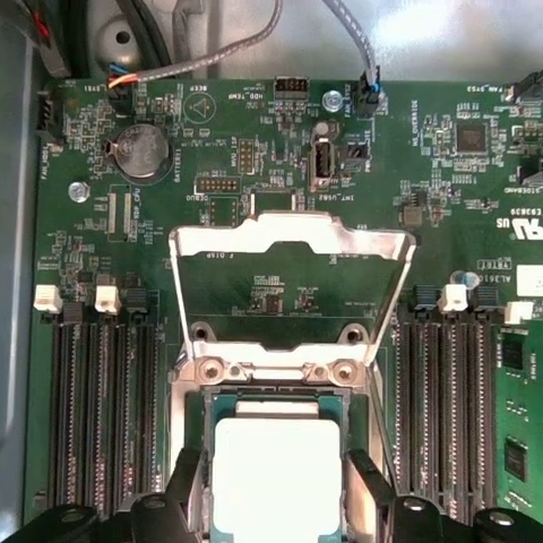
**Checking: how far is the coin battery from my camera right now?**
162 mm.

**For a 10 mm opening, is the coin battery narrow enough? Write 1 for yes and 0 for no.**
0

